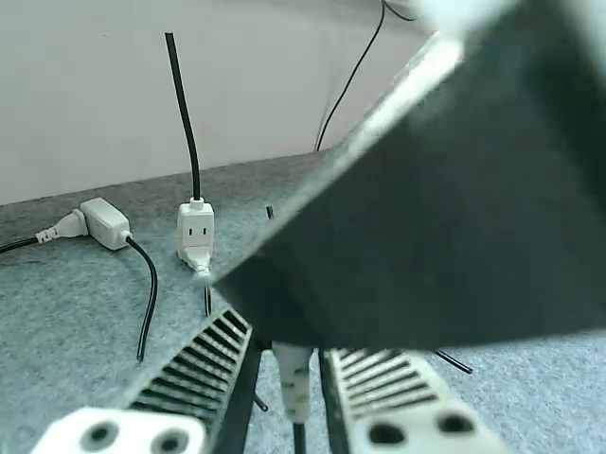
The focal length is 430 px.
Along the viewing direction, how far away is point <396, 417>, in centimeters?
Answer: about 8 cm
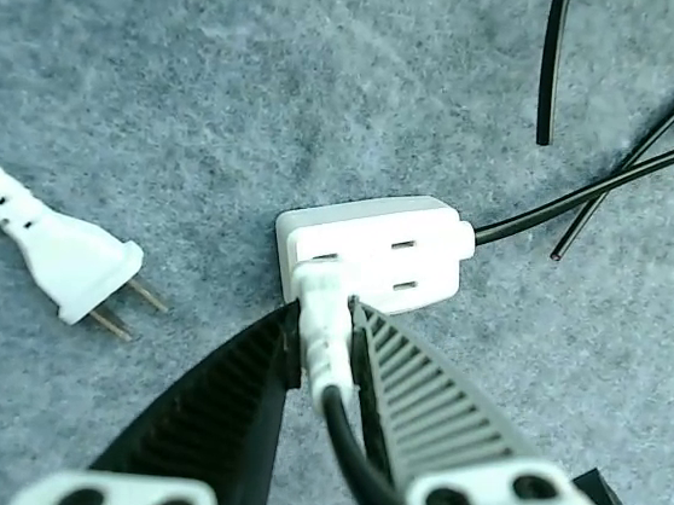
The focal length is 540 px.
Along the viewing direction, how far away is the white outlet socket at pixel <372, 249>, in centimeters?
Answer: about 14 cm
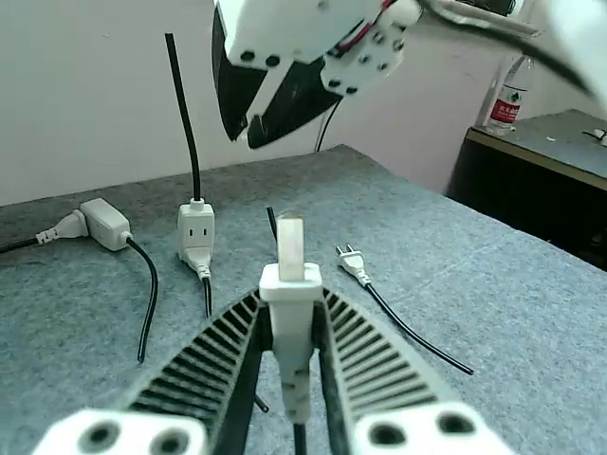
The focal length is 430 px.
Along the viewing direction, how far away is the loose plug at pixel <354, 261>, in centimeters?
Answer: about 42 cm
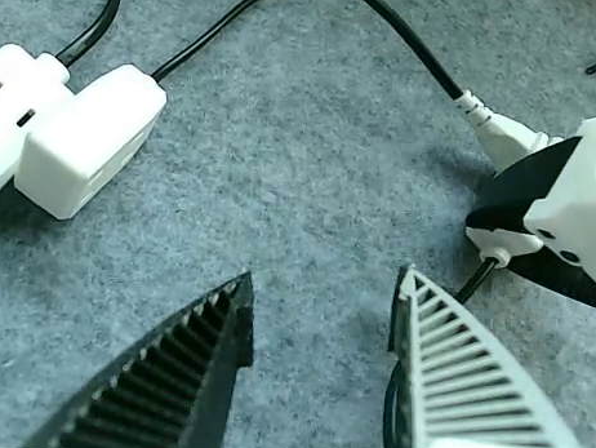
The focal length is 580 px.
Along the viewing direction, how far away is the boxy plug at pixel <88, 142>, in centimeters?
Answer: about 16 cm
